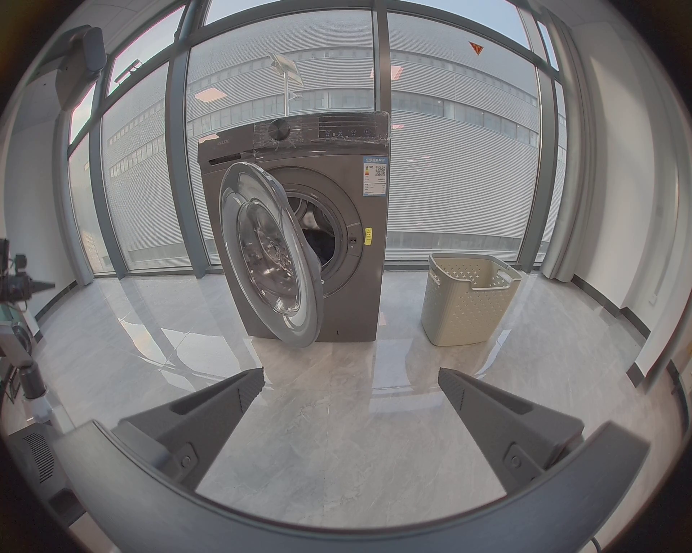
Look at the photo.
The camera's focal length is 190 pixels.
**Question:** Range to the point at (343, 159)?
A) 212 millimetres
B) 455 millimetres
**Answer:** B

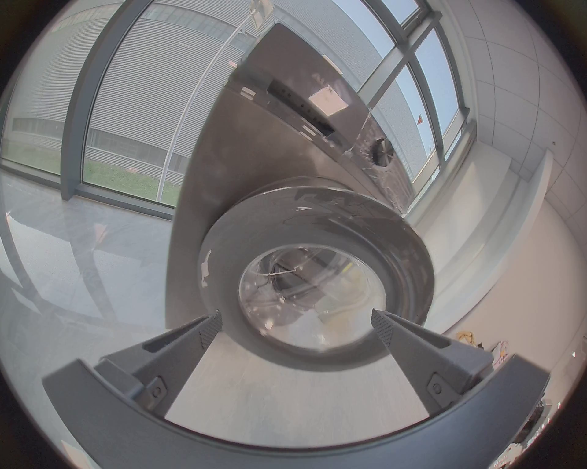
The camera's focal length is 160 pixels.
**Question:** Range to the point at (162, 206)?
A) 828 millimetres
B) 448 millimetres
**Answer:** A

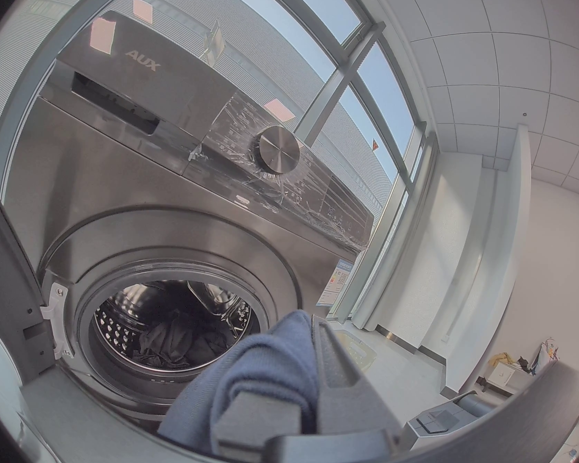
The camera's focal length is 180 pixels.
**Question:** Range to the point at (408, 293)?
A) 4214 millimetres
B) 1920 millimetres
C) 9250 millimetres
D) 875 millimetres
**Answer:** B

